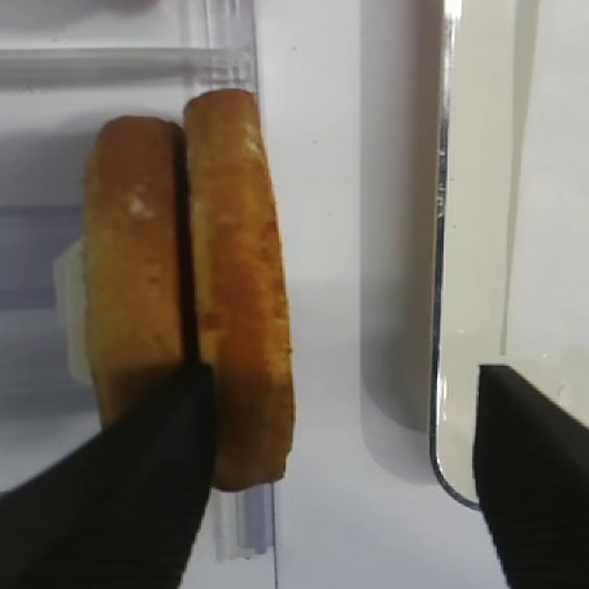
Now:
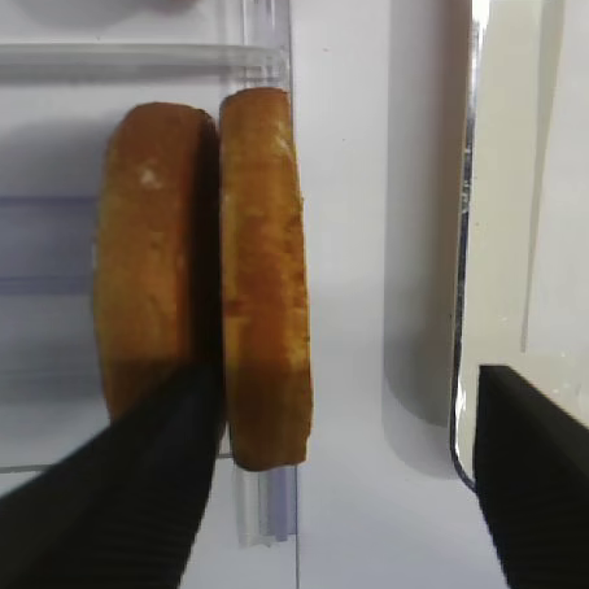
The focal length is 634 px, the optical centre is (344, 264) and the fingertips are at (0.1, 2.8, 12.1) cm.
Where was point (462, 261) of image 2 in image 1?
[439, 266]
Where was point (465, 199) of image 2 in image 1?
[440, 202]
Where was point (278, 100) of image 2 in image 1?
[245, 102]
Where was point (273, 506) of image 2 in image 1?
[250, 518]
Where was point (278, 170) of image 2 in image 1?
[249, 175]
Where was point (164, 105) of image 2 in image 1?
[135, 119]
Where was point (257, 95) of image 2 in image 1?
[224, 97]
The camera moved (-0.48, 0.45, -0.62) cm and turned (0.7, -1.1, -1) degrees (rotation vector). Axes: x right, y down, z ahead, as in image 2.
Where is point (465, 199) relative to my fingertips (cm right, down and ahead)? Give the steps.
In image 1: (440, 202)
Lens distortion: small, but the point shifts too little to triangulate reliably
Estimated depth ≈ 21.7 cm
Right of the camera = (x - centre x) × depth / focal length = (465 - 344) × 21.7 / 634 = 4.1 cm
Down from the camera = (y - centre y) × depth / focal length = (199 - 264) × 21.7 / 634 = -2.2 cm
Offset = (right, down, depth) - fingertips = (4.1, -2.2, 21.7) - (0.1, 2.8, 12.1) = (4.0, -5.0, 9.6) cm
Between the fingers? no
